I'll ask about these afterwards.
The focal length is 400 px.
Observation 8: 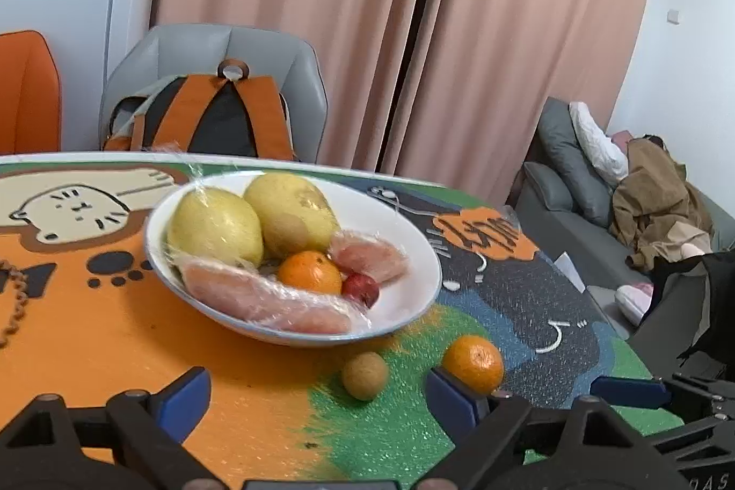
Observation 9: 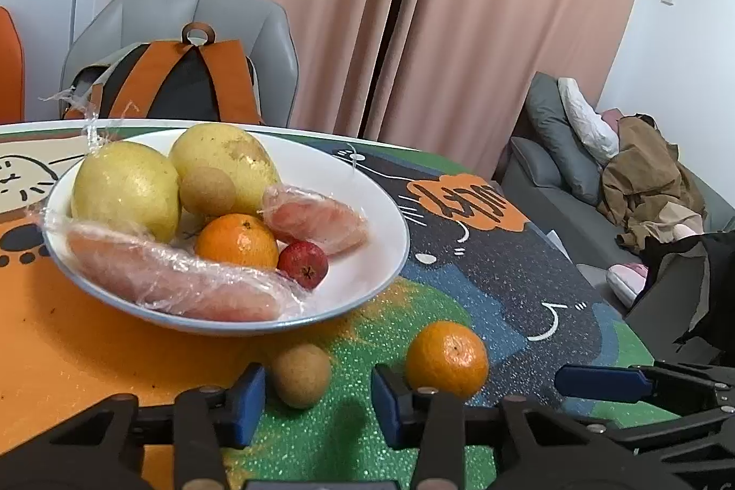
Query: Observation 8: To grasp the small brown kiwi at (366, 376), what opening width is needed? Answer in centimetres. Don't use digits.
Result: Three centimetres.
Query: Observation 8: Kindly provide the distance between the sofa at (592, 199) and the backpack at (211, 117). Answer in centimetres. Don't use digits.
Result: One hundred eighty-three centimetres.
